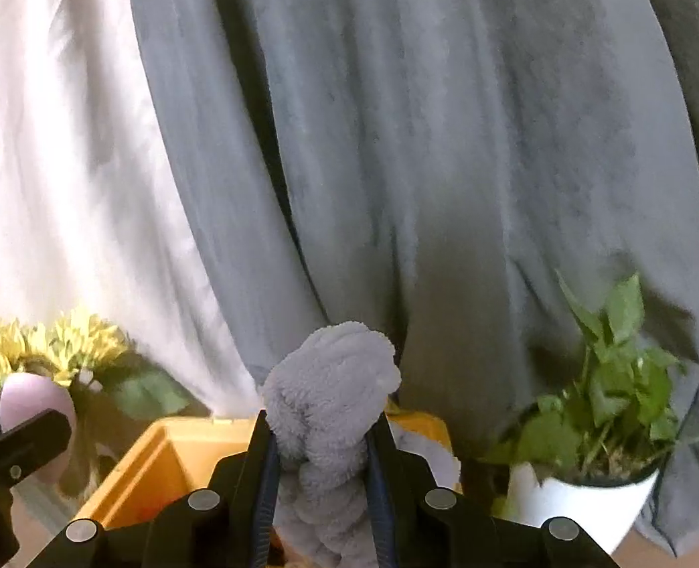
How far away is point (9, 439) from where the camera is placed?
0.096m

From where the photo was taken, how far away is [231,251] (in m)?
0.375

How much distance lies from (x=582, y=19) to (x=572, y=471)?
0.351m

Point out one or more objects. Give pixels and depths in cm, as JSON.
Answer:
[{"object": "sponge", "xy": [36, 394], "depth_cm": 13.5}, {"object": "white pot", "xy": [588, 454], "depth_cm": 26.7}]

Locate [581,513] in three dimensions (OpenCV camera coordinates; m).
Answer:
(0.173, 0.161, 0.231)

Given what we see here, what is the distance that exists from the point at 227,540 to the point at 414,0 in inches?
13.71

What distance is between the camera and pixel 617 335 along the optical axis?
0.883ft

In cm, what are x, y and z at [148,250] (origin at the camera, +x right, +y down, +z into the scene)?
(-21.8, -4.0, 41.3)

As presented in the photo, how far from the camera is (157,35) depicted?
0.346m

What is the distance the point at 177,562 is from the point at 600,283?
366 mm

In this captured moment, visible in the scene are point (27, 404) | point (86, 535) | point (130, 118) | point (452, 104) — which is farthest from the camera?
point (130, 118)

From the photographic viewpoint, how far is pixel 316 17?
0.314 m

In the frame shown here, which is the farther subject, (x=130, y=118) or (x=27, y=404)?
(x=130, y=118)

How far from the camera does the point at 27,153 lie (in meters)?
0.368

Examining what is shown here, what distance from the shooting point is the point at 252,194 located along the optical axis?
34.8cm

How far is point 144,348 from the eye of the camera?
422mm

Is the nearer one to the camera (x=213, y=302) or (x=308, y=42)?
(x=308, y=42)

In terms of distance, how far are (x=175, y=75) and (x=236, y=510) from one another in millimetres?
402
